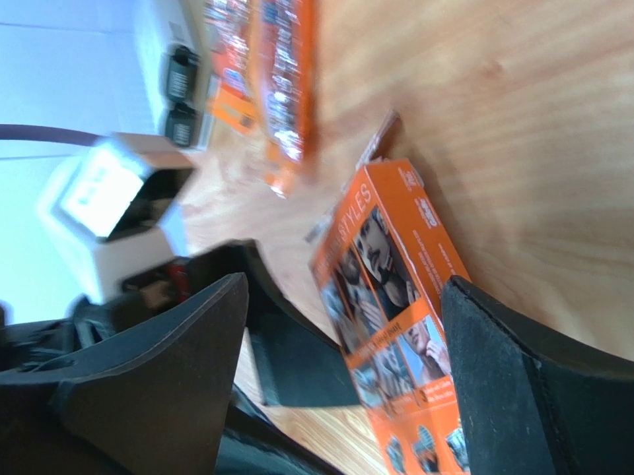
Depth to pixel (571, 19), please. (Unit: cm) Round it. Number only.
12
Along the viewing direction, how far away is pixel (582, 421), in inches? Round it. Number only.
2
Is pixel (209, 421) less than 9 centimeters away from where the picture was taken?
no
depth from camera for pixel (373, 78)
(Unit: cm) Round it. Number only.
21
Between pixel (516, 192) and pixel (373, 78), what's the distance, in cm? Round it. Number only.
10
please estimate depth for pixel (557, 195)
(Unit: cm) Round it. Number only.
13
